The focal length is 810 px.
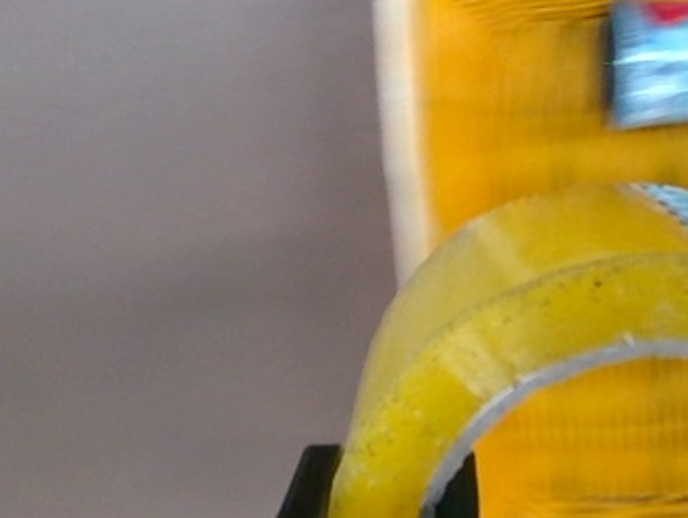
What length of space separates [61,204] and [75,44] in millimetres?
71

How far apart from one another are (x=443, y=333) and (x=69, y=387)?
308 mm

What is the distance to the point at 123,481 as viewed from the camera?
40.3 centimetres

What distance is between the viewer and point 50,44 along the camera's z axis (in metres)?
0.35

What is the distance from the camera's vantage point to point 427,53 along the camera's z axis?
0.27 m

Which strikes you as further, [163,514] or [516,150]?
[163,514]

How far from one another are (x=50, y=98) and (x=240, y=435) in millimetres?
172

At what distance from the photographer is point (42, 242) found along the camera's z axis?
37.8 centimetres

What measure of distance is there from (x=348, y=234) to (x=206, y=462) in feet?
0.43

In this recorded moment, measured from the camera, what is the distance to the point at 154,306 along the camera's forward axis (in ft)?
1.24

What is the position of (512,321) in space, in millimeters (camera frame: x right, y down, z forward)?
(26, 10, 123)

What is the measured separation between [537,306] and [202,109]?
0.838ft

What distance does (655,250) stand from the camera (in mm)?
117

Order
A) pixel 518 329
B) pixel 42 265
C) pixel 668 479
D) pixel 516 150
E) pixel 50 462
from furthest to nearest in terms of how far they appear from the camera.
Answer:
pixel 50 462, pixel 42 265, pixel 668 479, pixel 516 150, pixel 518 329

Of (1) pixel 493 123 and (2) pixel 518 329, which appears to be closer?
(2) pixel 518 329

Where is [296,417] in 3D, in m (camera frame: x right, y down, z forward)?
(-0.021, 0.072, 0.380)

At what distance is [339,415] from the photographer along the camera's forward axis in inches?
14.84

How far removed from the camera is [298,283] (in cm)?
36.3

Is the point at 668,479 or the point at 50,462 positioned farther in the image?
the point at 50,462

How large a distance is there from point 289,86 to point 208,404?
0.15 meters

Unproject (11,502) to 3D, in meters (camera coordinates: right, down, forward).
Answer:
(-0.158, 0.116, 0.416)

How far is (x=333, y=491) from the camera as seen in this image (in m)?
0.14

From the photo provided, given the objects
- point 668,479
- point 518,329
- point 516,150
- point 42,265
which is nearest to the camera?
point 518,329
